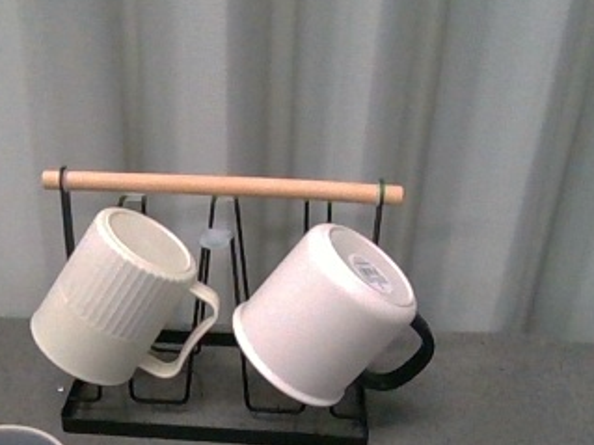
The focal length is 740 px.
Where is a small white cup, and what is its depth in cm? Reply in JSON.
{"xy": [127, 276], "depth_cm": 46.2}
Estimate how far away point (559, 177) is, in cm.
64.5
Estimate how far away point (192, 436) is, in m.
0.55
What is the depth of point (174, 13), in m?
0.57
